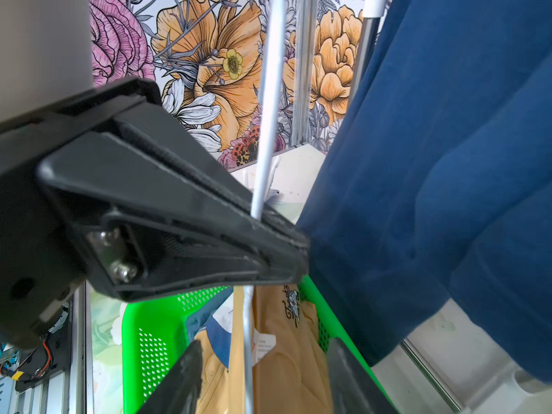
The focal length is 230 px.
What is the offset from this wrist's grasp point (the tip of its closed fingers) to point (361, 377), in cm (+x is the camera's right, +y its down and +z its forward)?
(3.0, -0.6, -2.3)

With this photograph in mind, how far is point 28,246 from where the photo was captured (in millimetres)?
65

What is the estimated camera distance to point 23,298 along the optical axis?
7.0cm

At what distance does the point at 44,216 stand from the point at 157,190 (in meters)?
0.033

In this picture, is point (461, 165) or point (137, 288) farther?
point (461, 165)

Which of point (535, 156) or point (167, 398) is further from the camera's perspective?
point (535, 156)

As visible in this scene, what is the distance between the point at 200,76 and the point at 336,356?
662 mm

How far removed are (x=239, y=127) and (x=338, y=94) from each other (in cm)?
29.8

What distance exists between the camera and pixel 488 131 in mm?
122

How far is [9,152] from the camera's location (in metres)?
0.060

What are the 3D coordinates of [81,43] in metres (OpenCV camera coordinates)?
(-0.067, -0.052, 0.079)

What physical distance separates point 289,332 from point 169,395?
19.7 centimetres

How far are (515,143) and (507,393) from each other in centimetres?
36.0

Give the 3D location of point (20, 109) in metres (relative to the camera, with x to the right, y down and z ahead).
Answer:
(-0.079, -0.028, 0.069)

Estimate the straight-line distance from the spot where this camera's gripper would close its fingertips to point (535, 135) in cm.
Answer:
14.0

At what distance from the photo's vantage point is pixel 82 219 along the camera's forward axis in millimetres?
71

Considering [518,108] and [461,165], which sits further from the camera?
[461,165]

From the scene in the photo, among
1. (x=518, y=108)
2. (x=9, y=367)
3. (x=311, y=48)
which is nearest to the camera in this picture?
(x=518, y=108)

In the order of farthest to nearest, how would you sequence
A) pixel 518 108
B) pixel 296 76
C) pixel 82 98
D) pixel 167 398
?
pixel 296 76 → pixel 518 108 → pixel 82 98 → pixel 167 398

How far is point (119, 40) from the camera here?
47.8 centimetres

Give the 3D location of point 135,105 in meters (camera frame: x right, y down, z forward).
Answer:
(-0.059, -0.039, 0.096)

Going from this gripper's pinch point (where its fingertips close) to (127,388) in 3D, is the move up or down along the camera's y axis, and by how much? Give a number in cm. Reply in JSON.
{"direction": "down", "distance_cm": 13.8}

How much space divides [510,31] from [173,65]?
59.3 centimetres

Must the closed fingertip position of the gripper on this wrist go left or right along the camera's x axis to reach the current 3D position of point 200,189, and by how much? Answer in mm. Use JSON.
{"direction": "left", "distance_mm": 23}

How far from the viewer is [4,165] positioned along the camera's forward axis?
0.057m

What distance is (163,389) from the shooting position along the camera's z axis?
6.4cm

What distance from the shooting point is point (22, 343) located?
0.250ft
